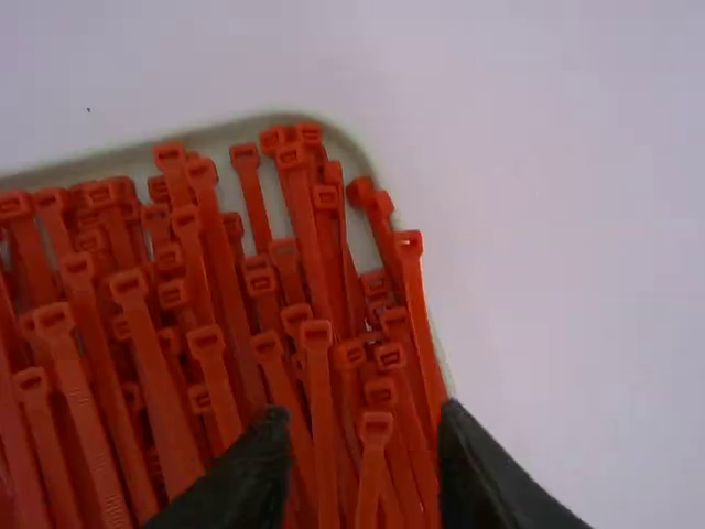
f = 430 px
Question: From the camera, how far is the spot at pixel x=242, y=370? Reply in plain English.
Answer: Around 0.126 m.

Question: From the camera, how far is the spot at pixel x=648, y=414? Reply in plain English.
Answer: Around 0.152 m.

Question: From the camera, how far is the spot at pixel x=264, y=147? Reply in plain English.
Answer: Around 0.141 m.

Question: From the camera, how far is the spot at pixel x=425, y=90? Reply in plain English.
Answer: Around 0.165 m.

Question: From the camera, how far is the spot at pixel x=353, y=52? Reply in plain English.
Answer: Around 0.165 m.

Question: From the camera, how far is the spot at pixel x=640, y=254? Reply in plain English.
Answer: Around 0.162 m.

